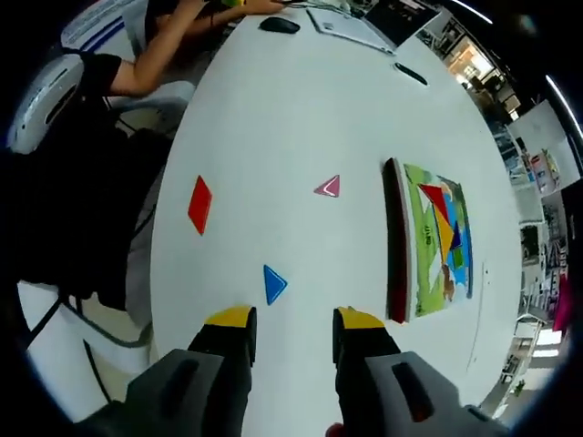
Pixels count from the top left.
- estimated depth of the red parallelogram @ (x=199, y=204): 0.18 meters
- the blue triangle @ (x=274, y=283) depth (from camera): 0.18 meters
- nearer the camera, the white table @ (x=301, y=118) or the pen @ (x=410, y=73): The white table
- estimated depth of the pink triangle @ (x=329, y=188): 0.21 meters
- nearer item, the pattern sheet @ (x=437, y=238) vs the spot at pixel (x=291, y=380): The spot at pixel (x=291, y=380)
- the spot at pixel (x=193, y=124) range from camera: 0.20 meters
- estimated 3D distance, the white table @ (x=301, y=118) to the pink triangle @ (x=329, y=188): 0.10 meters
- the spot at pixel (x=228, y=83) observed depth: 0.23 meters
